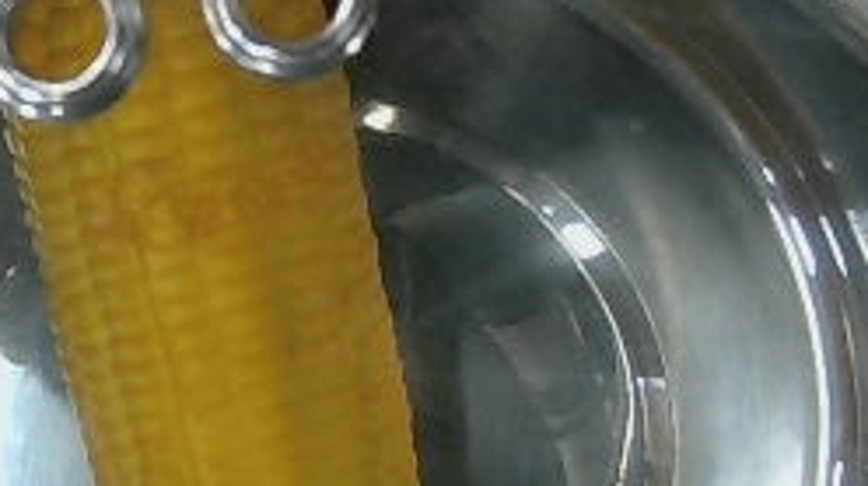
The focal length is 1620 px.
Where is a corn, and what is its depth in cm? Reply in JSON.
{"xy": [204, 215], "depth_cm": 22.1}
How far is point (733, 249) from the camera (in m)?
0.267
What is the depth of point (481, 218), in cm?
28.1
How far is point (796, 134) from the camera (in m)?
0.240
